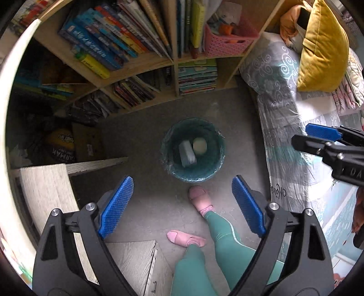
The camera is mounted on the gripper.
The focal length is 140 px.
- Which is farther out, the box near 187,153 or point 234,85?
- Probably point 234,85.
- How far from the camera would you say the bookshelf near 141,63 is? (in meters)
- Looks like 0.428 meters.
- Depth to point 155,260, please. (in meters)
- Around 0.574 meters.
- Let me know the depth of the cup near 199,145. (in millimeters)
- 701 millimeters.
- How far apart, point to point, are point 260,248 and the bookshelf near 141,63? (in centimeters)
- They're about 53.6 centimeters apart.
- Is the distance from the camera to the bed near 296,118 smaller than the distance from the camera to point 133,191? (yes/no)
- yes
